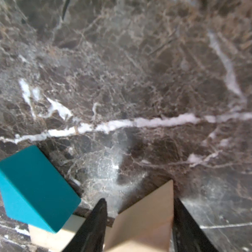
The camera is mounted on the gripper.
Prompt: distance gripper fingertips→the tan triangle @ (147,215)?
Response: 0.9 cm

